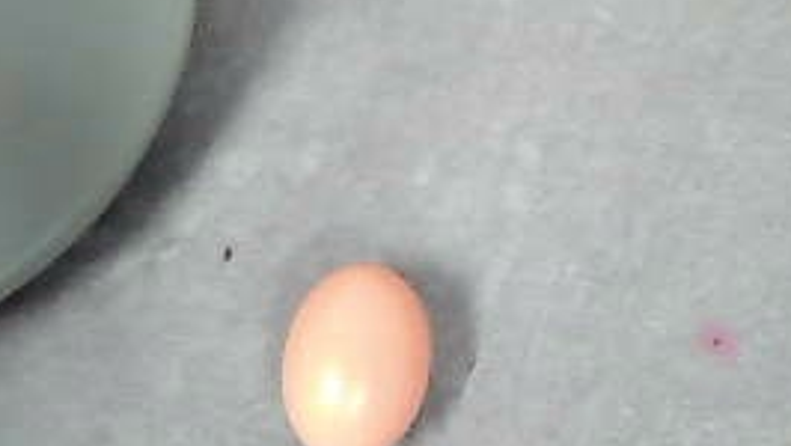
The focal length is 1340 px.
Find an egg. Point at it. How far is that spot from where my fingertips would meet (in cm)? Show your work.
Where the fingertips would meet: at (379, 420), depth ≈ 13.4 cm
Egg: at (361, 346), depth ≈ 37.4 cm
Forward = object depth - fingertip depth = 37.4 - 13.4 = 24.0 cm
Right of the fingertips ≈ -0.5 cm
Down from the fingertips ≈ 2.6 cm
Straight-line distance = √(forward² + right² + down²) = √(24.0² + (-0.5)² + 2.6²) = 24.1 cm
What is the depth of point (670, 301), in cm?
39.4
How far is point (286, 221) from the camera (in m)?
0.439
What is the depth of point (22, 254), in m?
0.413
